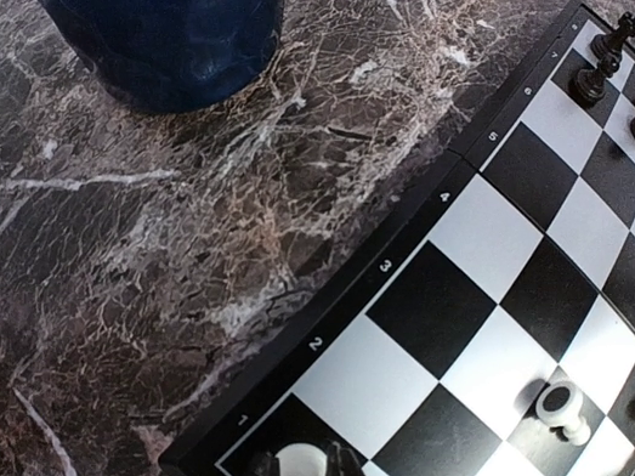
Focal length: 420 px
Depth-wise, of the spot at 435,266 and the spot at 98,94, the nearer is the spot at 435,266.
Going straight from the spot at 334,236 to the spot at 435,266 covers 0.04 m.
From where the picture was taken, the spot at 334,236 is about 0.15 m away.
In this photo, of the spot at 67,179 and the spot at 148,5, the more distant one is the spot at 67,179.
